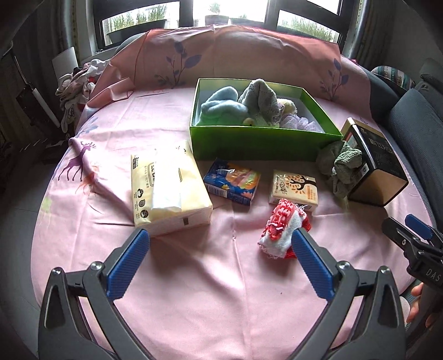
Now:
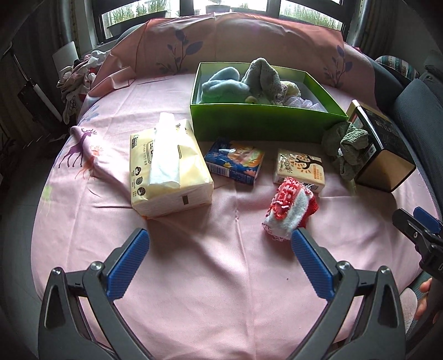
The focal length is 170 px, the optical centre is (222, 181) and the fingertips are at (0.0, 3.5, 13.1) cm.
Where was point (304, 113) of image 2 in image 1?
[300, 134]
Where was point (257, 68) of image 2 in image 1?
[255, 89]
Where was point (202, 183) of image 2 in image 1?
[202, 207]
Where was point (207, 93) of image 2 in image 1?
[206, 114]
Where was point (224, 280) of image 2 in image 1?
[222, 295]
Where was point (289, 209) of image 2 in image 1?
[284, 231]
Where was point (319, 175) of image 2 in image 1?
[313, 196]
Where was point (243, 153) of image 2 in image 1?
[240, 175]
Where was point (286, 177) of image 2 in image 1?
[281, 198]
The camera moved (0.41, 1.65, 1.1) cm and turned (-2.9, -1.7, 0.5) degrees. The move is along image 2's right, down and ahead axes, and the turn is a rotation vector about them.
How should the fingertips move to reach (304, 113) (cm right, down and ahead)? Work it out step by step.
Match in image 1: (300, 134)
Lens distortion: too large to triangulate
Depth ≈ 22.4 cm
Right of the camera ≈ 12.7 cm
Down from the camera ≈ -10.4 cm
Offset = (right, down, depth) − fingertips = (12.7, -10.4, 22.4) − (0.0, 3.5, 13.1) = (12.7, -13.9, 9.3) cm
Would closing now pinch that exact spot? no
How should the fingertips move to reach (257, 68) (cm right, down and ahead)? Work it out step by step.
Match in image 1: (255, 89)
Lens distortion: too large to triangulate
Depth ≈ 21.1 cm
Right of the camera ≈ 5.3 cm
Down from the camera ≈ -17.0 cm
Offset = (right, down, depth) − fingertips = (5.3, -17.0, 21.1) − (0.0, 3.5, 13.1) = (5.3, -20.5, 8.0) cm
Would closing now pinch that exact spot? no
